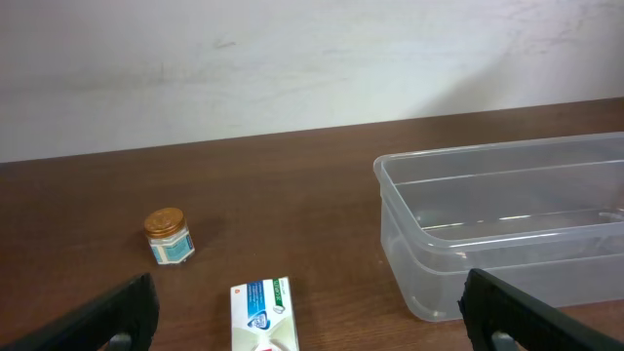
If the gripper and the jar were listed in the camera's left-to-right order, would the jar come first?

yes

To drag the jar toward the middle of the image, which side of it do you hold, right or left?

right

